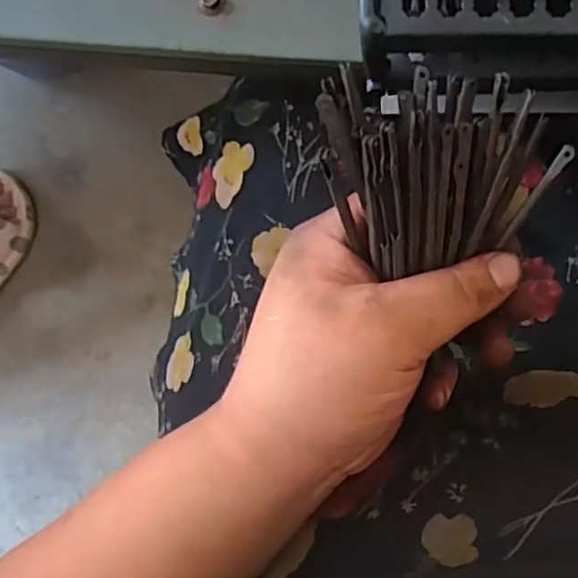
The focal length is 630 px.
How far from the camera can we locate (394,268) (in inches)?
8.54

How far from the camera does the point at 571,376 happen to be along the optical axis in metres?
0.271

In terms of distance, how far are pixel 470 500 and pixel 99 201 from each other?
787 mm

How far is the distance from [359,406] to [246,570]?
92 mm

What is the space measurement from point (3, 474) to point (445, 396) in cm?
88.6

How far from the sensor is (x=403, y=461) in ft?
0.825

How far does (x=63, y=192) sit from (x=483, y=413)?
0.793 m

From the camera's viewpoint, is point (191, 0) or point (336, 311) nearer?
point (336, 311)

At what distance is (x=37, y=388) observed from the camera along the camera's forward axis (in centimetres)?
93.0

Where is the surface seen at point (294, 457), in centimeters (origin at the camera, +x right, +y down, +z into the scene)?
(0.3, 5.8, 20.8)

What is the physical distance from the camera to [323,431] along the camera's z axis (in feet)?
0.670

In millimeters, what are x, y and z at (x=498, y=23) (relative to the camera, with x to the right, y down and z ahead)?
(72, -88, 217)

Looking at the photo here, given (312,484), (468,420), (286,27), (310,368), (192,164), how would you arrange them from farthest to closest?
(192,164) > (286,27) > (468,420) > (312,484) > (310,368)

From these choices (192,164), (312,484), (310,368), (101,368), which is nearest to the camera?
(310,368)

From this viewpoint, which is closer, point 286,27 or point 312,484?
point 312,484

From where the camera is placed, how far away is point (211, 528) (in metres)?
0.225

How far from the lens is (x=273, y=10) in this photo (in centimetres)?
33.6

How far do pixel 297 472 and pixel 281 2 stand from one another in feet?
0.767

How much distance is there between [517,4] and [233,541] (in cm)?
21.3

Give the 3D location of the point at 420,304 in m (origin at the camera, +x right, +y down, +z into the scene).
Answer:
(0.044, 0.006, 0.203)

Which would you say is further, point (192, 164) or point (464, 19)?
point (192, 164)

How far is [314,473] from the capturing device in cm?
22.1

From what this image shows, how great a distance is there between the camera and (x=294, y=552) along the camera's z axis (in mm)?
251
